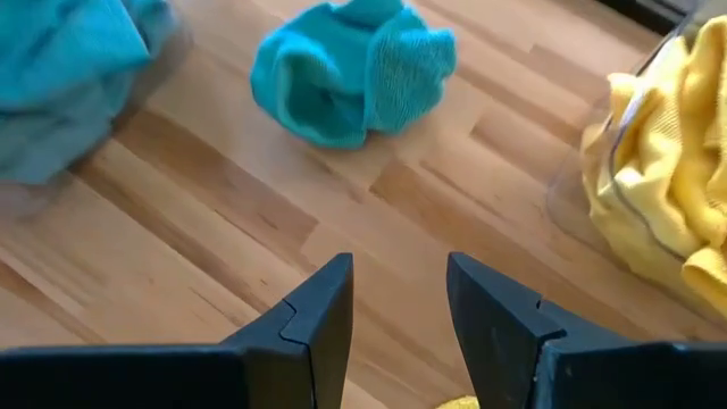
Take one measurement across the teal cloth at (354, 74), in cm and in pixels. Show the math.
Real span ~ 15.0 cm
Opposite edges: (251, 74), (450, 74)
Span in the image = 450 - 251 = 199 px
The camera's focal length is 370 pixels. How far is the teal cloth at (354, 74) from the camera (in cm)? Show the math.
Depth = focal length * real span / span in the image = 370 * 15.0 / 199 = 27.9 cm
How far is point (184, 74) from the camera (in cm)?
33.7
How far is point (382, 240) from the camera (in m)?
0.31
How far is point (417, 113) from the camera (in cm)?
29.3
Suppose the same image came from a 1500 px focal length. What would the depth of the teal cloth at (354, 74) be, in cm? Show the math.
Depth = focal length * real span / span in the image = 1500 * 15.0 / 199 = 113.1 cm
